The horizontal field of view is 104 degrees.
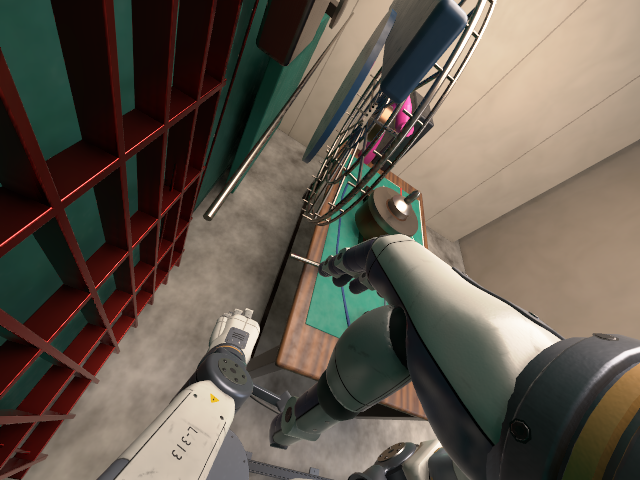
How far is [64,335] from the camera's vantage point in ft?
2.996

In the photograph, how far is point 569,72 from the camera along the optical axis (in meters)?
2.039

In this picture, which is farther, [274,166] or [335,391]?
[274,166]

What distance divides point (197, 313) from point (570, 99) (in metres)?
3.420

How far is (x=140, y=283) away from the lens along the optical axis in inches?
37.73

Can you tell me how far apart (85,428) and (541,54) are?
3713 millimetres

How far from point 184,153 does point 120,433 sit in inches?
50.63

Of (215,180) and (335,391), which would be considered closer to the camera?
(335,391)

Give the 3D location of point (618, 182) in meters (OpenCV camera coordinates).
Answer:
(2.878, -0.554, 2.409)

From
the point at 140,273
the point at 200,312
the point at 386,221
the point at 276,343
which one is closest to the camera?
the point at 140,273

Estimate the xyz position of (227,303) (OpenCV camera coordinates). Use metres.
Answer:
(-0.604, 0.415, 1.632)

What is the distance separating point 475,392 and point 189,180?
3.273 feet

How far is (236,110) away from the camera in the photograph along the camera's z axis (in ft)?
4.997

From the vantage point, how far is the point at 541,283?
2.570 meters

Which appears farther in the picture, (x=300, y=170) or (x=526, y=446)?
(x=300, y=170)

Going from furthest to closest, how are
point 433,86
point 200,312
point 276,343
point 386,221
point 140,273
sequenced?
point 276,343 → point 200,312 → point 386,221 → point 140,273 → point 433,86

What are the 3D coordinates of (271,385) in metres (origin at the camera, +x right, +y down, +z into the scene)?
(-0.296, 0.887, 1.522)

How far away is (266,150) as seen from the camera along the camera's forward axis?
2.597 meters

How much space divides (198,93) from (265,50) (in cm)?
35.1

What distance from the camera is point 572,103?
7.168 feet

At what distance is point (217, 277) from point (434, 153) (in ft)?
8.287

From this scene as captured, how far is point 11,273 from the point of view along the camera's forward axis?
0.534m

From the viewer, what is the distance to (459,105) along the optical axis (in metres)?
2.362
